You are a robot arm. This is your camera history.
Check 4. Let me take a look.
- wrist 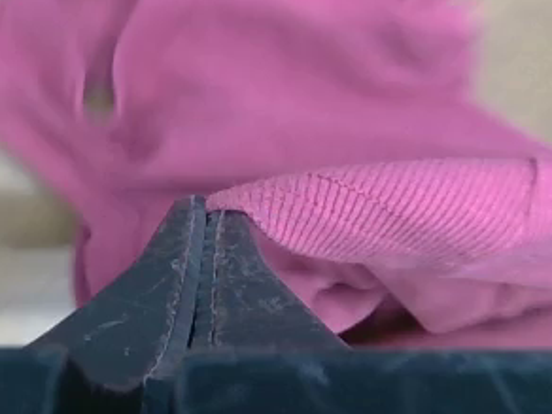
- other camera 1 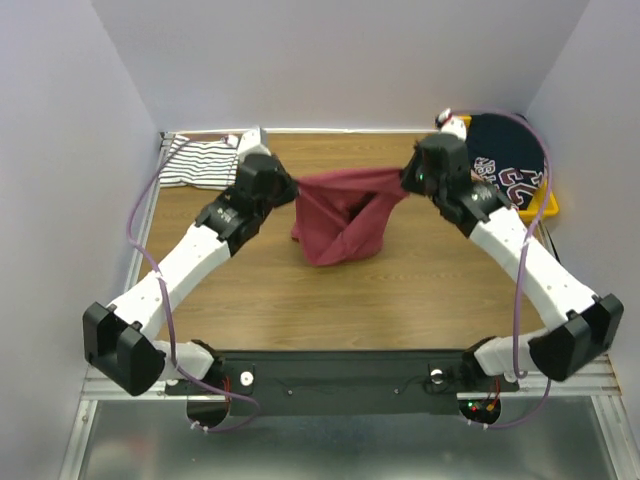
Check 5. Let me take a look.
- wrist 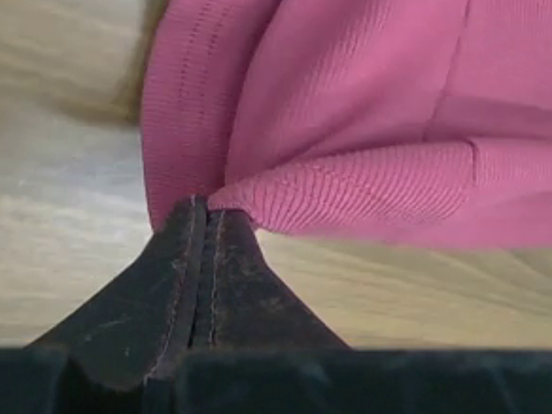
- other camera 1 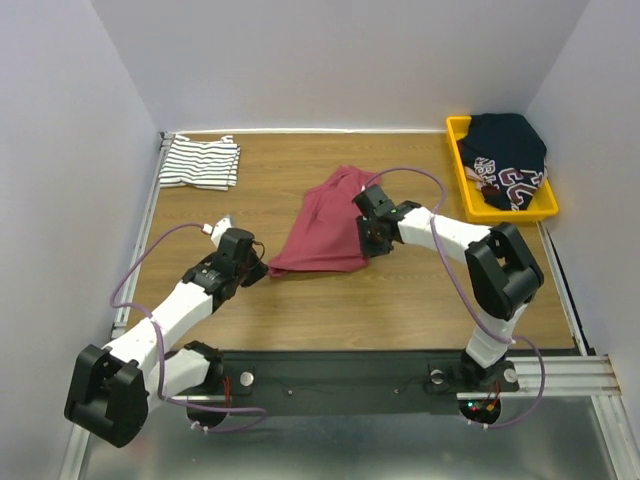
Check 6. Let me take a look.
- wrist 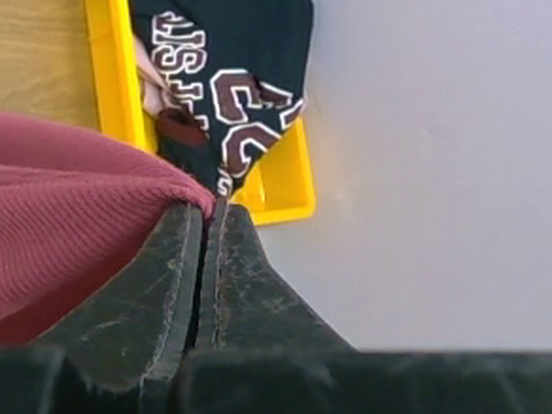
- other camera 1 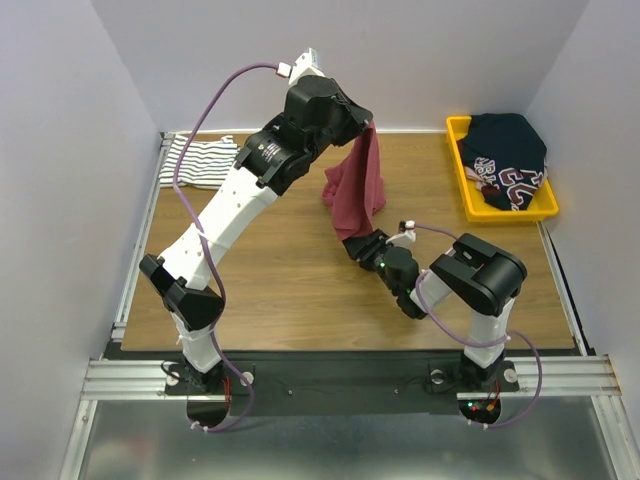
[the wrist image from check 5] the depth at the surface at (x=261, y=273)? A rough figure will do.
Around 10 cm
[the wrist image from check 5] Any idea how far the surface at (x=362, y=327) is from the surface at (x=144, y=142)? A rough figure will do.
Around 12 cm
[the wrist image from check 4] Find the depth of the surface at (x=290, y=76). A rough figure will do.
Around 35 cm
